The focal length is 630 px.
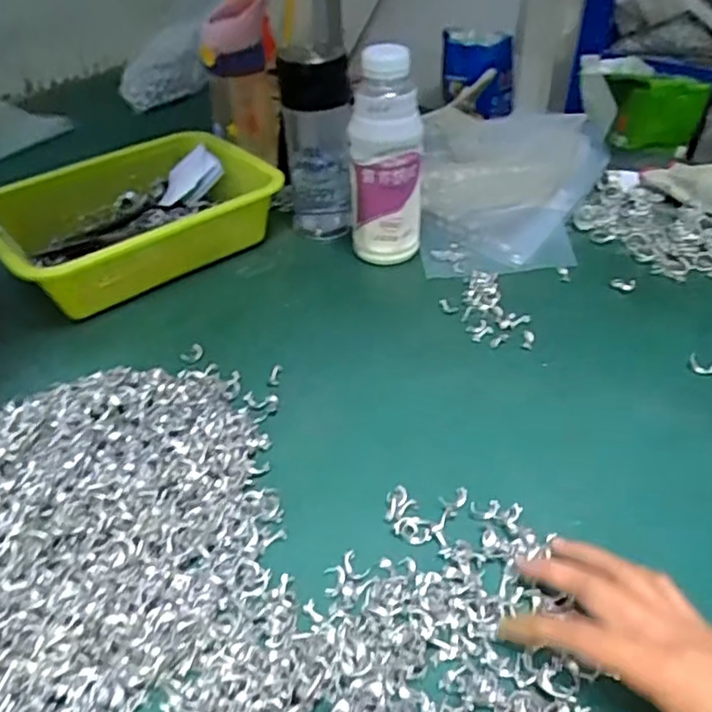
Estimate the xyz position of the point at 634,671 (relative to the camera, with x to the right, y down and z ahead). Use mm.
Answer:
(128, 145, 286)

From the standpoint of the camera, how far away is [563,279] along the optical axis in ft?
1.989

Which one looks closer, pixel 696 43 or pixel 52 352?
pixel 52 352

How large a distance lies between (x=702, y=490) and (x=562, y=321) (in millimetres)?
185

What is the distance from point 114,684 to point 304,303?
34.1 centimetres

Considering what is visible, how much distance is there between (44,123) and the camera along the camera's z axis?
894 millimetres

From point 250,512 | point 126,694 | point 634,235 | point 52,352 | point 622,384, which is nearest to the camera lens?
point 126,694

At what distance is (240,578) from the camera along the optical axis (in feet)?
1.203

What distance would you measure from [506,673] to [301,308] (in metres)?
0.345

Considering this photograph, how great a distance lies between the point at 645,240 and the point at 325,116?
35.0cm

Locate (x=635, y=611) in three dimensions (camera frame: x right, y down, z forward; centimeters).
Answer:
(13.9, 12.7, 31.0)

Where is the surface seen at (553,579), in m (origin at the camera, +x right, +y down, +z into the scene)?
(0.108, 0.122, 0.343)

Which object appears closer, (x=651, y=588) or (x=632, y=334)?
(x=651, y=588)

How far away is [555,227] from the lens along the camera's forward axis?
0.666m

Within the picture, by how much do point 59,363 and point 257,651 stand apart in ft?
1.088

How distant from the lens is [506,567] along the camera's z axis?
0.371m

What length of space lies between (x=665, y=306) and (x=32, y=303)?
1.916ft

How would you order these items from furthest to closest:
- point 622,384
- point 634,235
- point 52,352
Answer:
1. point 634,235
2. point 52,352
3. point 622,384

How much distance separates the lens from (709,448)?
0.449 meters

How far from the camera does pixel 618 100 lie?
5.068ft

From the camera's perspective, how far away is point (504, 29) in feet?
6.412

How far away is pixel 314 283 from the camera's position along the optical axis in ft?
1.958
